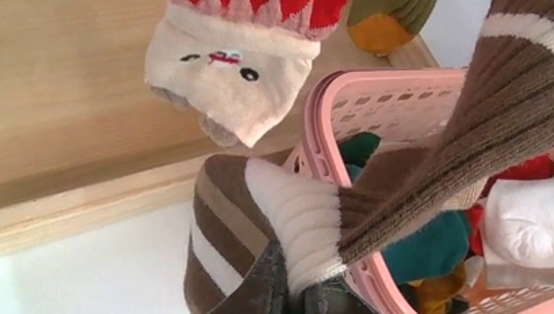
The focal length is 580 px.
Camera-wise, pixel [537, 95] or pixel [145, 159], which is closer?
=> Pixel [537, 95]
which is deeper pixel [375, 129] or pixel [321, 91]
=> Pixel [375, 129]
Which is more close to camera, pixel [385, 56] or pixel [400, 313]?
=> Pixel [400, 313]
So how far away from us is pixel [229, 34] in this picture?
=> About 23.7 cm
